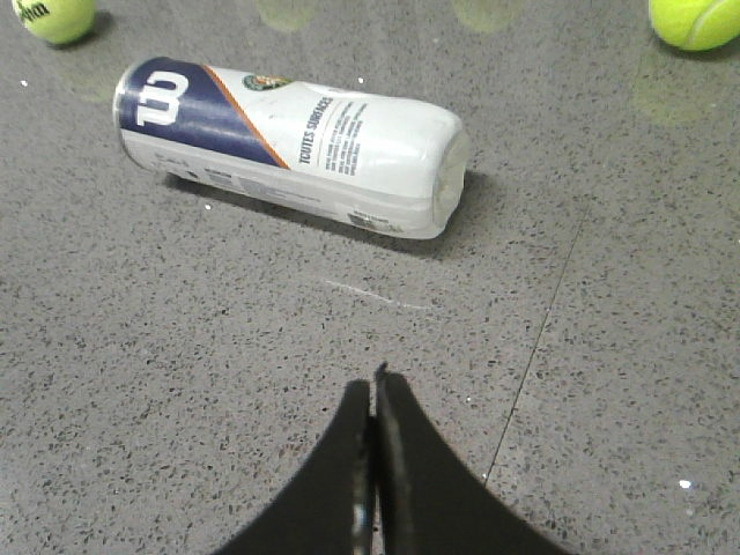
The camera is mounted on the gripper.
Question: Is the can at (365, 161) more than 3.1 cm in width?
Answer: yes

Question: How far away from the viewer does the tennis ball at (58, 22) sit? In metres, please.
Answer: roughly 0.518 m

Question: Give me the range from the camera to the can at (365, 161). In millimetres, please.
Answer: roughly 287 mm

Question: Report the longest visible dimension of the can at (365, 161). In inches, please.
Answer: roughly 8.4 in

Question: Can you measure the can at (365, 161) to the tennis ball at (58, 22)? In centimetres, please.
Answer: roughly 39.7 cm

